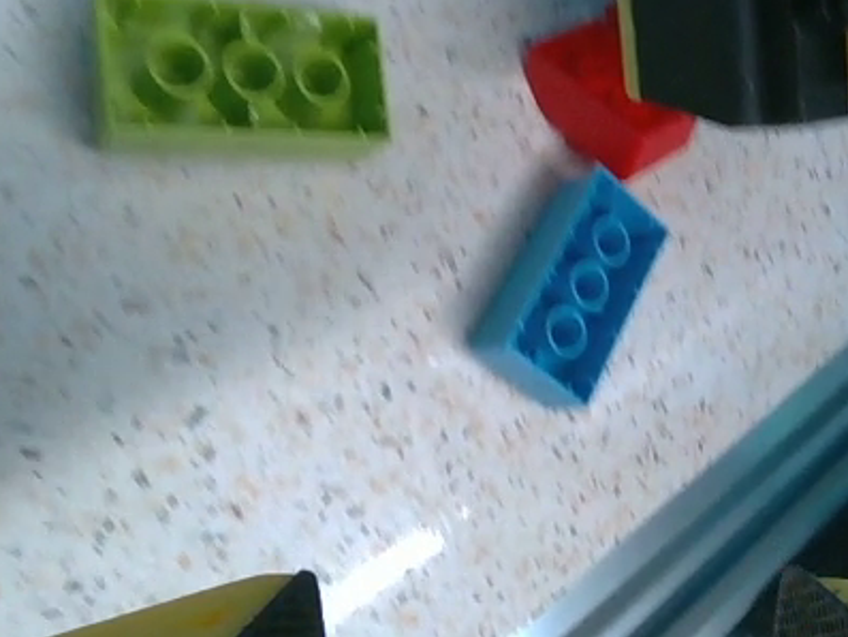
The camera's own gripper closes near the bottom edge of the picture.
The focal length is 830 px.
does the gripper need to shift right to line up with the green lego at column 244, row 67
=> No.
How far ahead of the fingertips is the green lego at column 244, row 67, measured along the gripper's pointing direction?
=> Approx. 13 centimetres.
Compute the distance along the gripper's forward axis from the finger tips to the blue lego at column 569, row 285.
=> Approx. 14 centimetres.
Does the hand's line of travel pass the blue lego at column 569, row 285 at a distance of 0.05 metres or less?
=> Yes.
